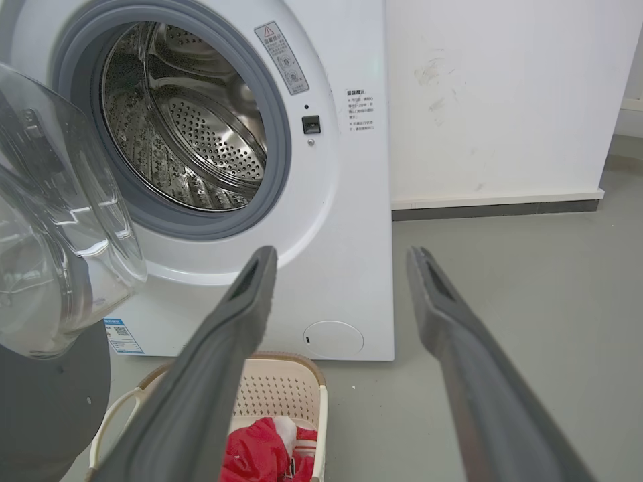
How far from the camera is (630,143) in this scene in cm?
121.4

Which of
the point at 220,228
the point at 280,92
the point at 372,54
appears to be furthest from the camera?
the point at 220,228

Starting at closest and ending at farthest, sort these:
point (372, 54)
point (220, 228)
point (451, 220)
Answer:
point (372, 54) → point (220, 228) → point (451, 220)

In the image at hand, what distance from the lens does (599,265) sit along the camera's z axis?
2.646ft

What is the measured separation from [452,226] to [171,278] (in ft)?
2.728

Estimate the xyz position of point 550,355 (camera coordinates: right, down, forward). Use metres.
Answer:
(0.450, 0.225, 0.625)

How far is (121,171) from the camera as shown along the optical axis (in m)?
0.556

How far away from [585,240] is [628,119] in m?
0.674

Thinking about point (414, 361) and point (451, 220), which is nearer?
point (414, 361)

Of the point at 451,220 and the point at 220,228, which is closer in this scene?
the point at 220,228

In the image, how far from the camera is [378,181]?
0.435 m

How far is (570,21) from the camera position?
2.501ft

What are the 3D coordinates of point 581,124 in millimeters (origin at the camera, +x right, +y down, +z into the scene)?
(732, -330, 881)

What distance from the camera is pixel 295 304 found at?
0.579m

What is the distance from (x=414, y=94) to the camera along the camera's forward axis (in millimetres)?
897

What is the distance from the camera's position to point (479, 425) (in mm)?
62

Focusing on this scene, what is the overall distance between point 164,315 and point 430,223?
2.679 ft

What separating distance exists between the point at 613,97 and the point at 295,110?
955 millimetres

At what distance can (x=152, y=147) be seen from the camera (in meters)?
0.778

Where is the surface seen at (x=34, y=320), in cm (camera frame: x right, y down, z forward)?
(-24.5, 6.8, 28.4)

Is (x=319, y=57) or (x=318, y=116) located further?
(x=318, y=116)

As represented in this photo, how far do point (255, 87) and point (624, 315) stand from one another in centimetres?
85.6

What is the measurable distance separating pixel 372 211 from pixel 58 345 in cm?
37.4
